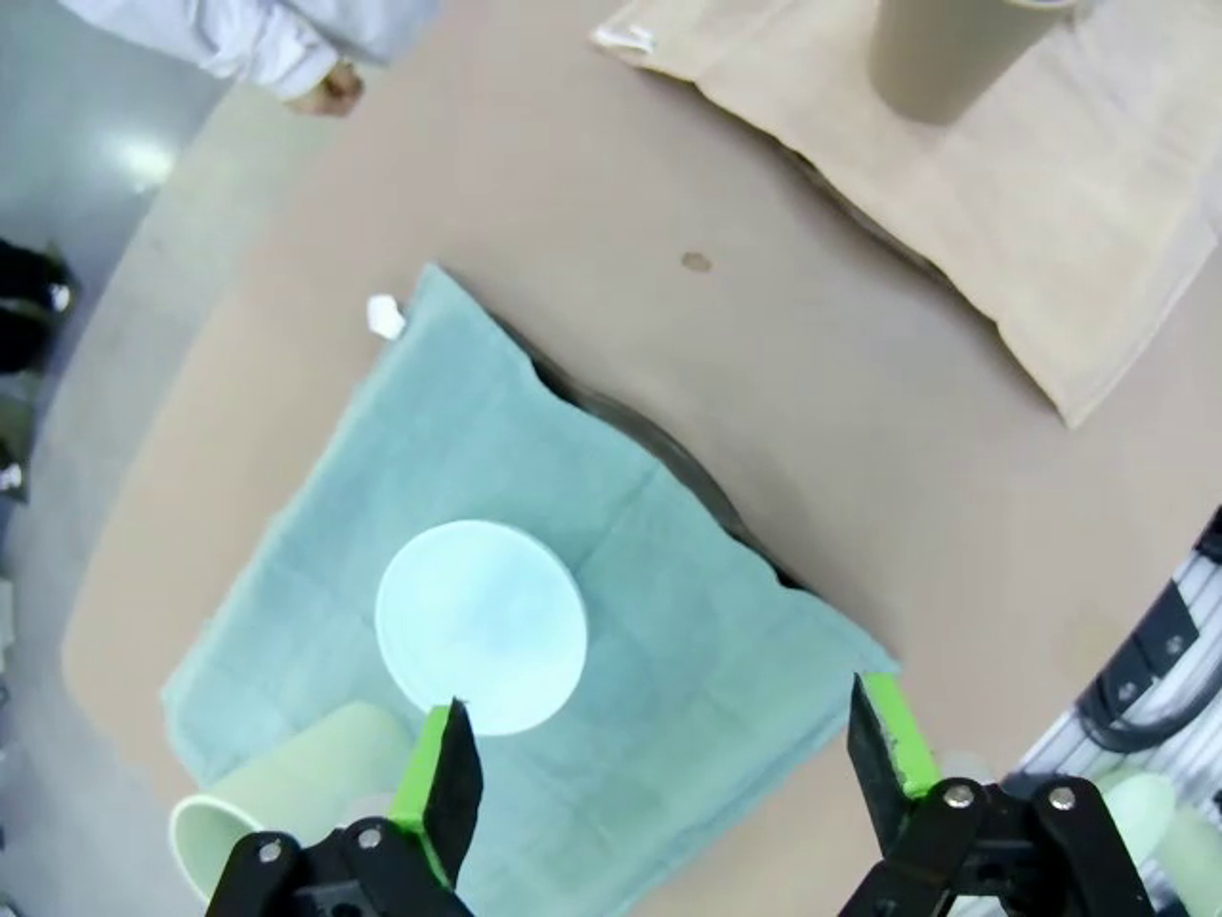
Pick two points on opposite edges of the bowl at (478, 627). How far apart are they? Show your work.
True size ≈ 11.5 cm
Edge pixels: (381, 579), (581, 669)
Size in the image = √((581 - 381)² + (669 - 579)²) = 219 px
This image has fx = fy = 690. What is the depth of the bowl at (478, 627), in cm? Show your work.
Depth = focal length · true size / size in the image = 690 · 11.5 / 219 = 36.2 cm
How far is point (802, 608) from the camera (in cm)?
35.4
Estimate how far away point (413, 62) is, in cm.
35.6
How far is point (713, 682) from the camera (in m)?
0.376
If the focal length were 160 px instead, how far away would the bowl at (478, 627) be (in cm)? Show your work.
Depth = focal length · true size / size in the image = 160 · 11.5 / 219 = 8.4 cm
